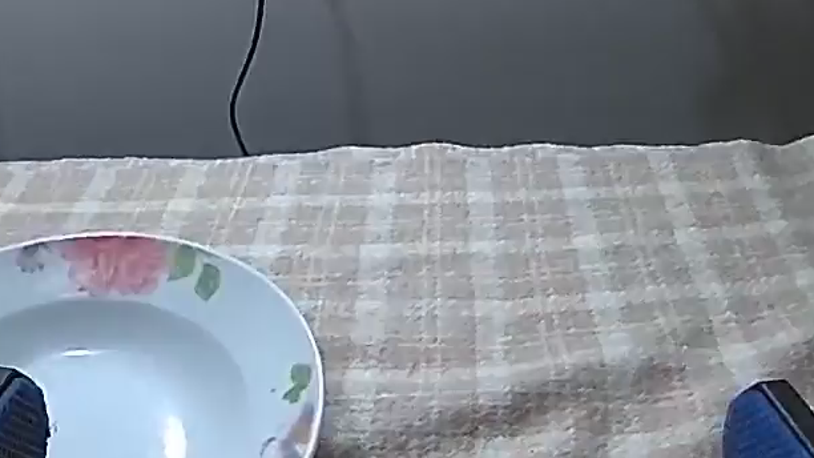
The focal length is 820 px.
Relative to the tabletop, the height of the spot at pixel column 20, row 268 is 2.7 centimeters.
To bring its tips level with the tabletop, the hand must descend 11.7 centimeters.
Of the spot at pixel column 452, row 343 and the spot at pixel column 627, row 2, the spot at pixel column 452, row 343 is lower.
